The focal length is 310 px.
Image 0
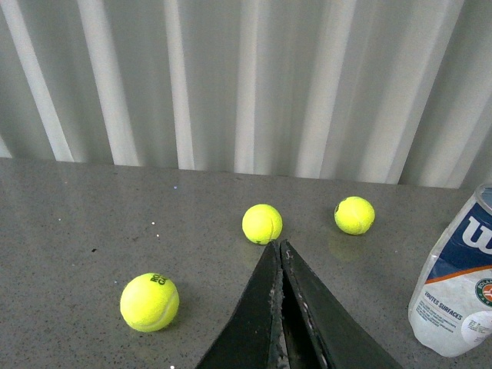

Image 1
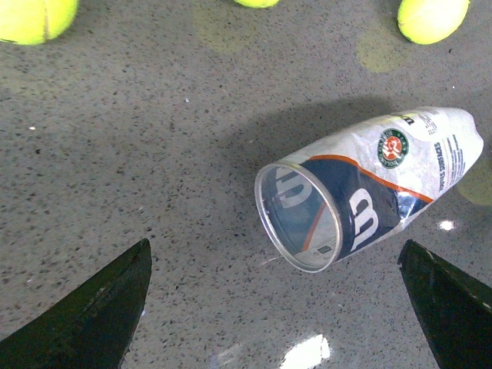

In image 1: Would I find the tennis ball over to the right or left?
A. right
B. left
A. right

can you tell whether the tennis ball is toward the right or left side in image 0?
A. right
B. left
B. left

